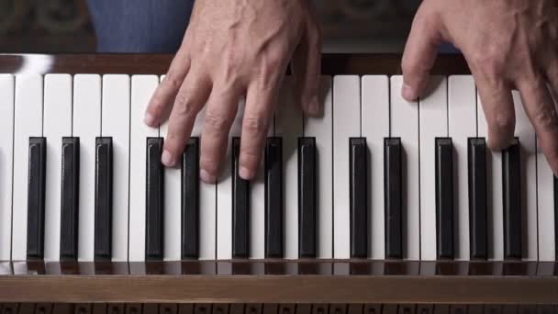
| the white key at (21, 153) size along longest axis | 150 mm |
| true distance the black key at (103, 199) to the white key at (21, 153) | 77 mm |
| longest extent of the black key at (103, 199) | 97 mm |
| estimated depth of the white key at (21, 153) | 958 mm |
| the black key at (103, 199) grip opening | 13 mm |
